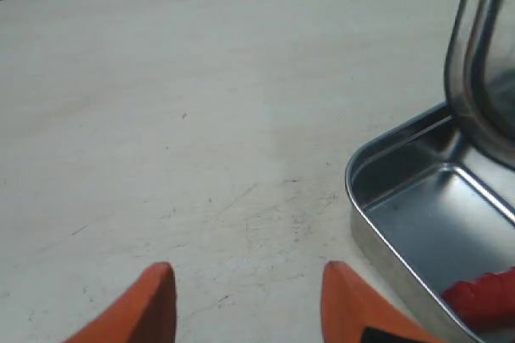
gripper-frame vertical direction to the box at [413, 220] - down
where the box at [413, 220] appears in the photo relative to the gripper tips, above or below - above
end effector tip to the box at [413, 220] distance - 22.1 centimetres
